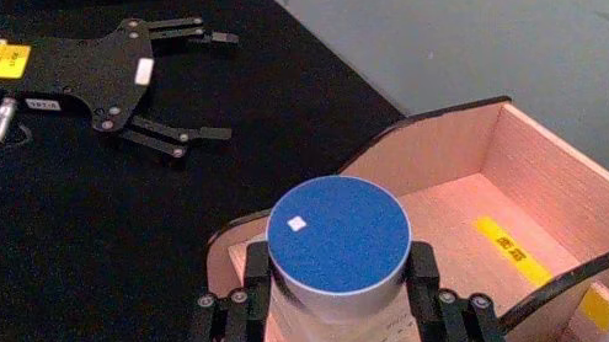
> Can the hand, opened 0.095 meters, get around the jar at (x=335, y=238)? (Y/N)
Y
